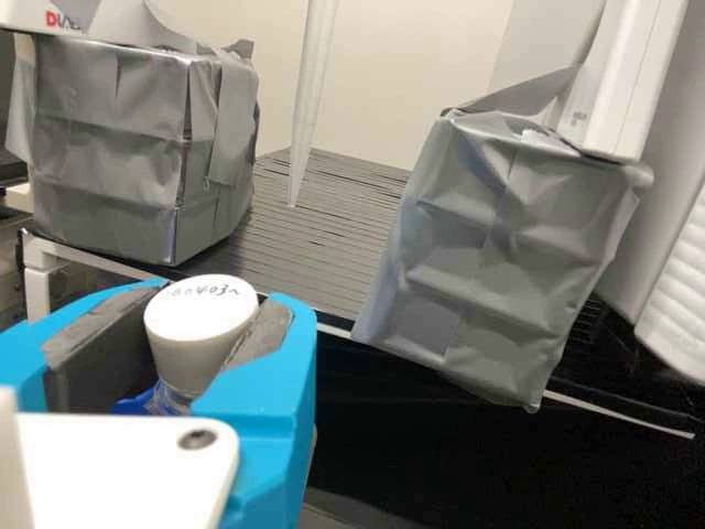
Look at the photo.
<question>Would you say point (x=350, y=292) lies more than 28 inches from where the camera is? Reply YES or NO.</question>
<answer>NO</answer>
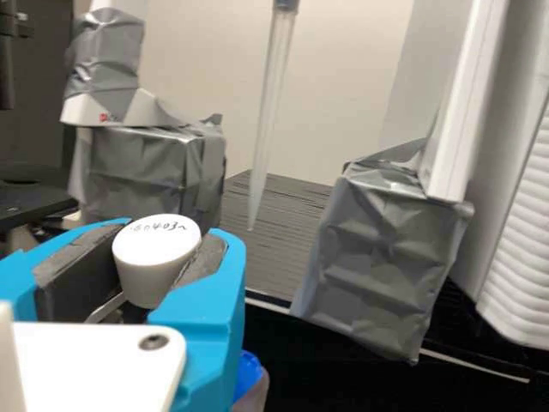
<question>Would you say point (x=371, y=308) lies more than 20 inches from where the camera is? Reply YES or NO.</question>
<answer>NO</answer>
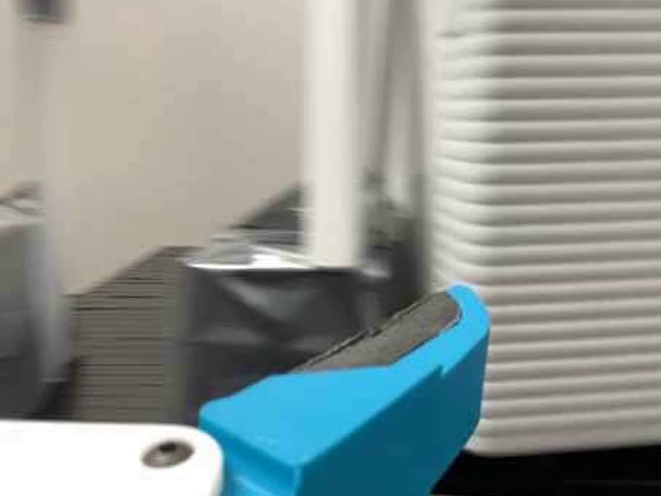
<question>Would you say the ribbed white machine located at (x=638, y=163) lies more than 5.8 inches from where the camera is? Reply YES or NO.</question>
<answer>YES</answer>
